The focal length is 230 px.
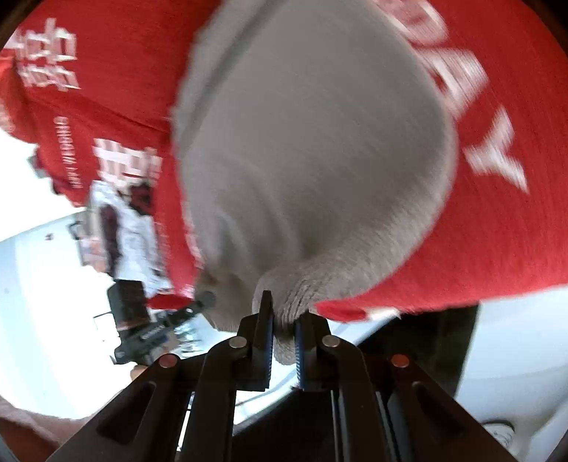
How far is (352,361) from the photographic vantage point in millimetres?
64

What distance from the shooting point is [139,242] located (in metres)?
0.82

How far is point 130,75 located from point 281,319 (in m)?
0.57

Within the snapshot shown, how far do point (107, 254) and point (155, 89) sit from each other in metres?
0.75

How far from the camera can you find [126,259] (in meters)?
0.81

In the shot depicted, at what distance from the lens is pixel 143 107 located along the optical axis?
0.45 metres

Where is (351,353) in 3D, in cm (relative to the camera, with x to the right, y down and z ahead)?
(2.3, 4.2, 6.9)

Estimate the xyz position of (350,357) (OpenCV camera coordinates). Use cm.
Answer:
(2.3, 4.3, 6.6)

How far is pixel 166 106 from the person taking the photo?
0.48m

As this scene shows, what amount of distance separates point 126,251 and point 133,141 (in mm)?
489

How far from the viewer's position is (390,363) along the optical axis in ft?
0.20

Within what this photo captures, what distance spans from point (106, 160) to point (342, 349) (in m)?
0.91

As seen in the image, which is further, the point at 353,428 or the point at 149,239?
the point at 149,239

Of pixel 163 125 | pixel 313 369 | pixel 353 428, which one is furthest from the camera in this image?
pixel 163 125

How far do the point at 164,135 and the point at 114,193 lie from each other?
44.3 centimetres

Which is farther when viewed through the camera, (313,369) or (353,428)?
(313,369)

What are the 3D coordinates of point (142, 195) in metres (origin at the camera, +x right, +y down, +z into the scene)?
(-0.583, -0.150, 0.800)

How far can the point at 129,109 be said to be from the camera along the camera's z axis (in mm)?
437

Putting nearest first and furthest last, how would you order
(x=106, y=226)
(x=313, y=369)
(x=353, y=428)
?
(x=353, y=428) < (x=313, y=369) < (x=106, y=226)

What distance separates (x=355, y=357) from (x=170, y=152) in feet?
2.32

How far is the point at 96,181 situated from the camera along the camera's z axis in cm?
72.6

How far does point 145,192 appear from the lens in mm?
799

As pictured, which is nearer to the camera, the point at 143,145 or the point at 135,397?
the point at 135,397
